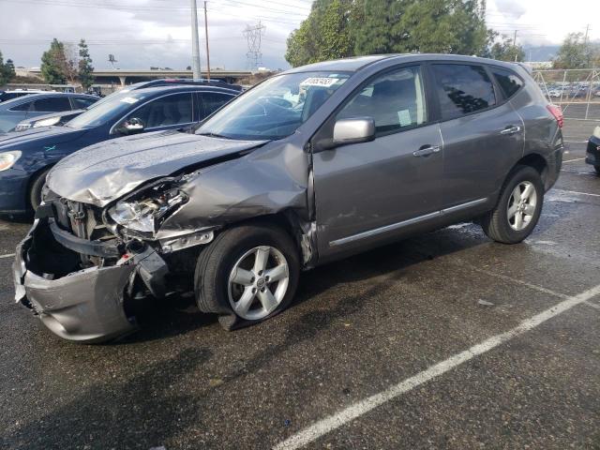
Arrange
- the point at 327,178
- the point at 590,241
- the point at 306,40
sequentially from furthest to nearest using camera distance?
the point at 306,40 → the point at 590,241 → the point at 327,178

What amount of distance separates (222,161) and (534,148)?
333 cm

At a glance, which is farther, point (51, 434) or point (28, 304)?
point (28, 304)

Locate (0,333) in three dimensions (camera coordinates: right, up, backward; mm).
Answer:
(-2086, -754, -3229)

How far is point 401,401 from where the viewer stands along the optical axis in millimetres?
2453

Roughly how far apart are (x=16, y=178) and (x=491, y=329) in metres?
5.27

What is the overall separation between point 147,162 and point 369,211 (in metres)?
1.65

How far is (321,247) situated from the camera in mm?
3406

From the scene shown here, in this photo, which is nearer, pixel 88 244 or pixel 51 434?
pixel 51 434

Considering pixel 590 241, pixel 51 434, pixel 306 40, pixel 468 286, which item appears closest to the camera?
pixel 51 434

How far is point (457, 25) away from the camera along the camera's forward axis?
4388 cm

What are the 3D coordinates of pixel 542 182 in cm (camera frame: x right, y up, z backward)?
(257, 45, -492)

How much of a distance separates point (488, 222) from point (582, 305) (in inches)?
55.4

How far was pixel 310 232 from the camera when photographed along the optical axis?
3.35 metres

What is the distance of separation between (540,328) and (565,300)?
2.01 feet

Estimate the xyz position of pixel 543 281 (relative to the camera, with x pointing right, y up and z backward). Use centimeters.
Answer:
(210, -49, -400)

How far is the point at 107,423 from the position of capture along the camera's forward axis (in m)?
2.33

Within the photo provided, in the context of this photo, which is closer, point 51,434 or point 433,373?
point 51,434

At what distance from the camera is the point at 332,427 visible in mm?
2266

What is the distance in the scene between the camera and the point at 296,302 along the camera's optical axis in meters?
3.66

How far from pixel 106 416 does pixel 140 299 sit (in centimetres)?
70

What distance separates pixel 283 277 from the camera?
3.33 meters

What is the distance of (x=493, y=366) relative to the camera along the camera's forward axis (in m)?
2.76
